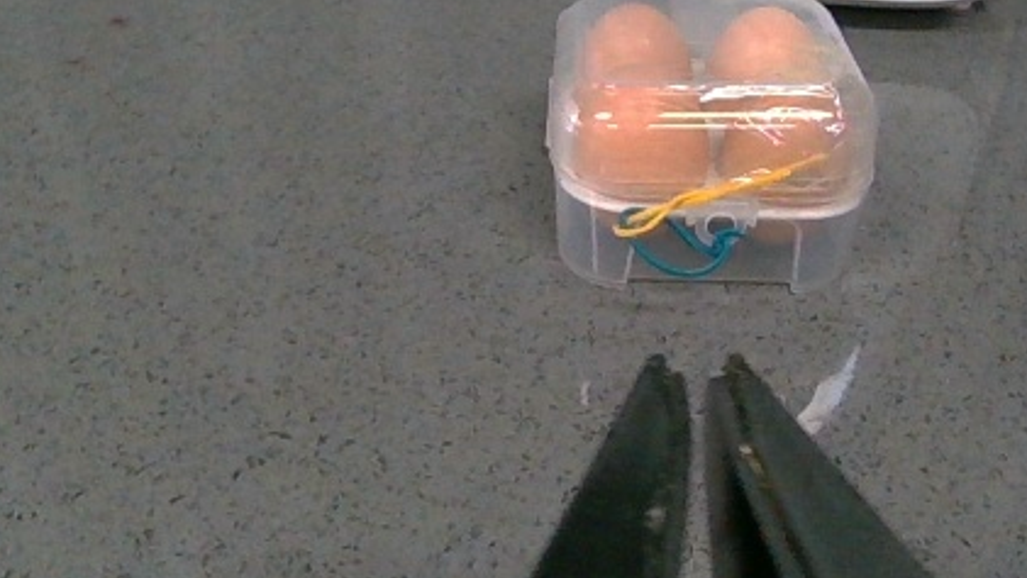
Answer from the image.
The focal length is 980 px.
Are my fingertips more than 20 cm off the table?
no
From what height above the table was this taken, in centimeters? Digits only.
19.5
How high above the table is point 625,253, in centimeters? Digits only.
1.5
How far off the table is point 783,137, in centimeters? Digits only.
5.5
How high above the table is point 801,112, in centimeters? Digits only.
6.0
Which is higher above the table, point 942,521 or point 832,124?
point 832,124
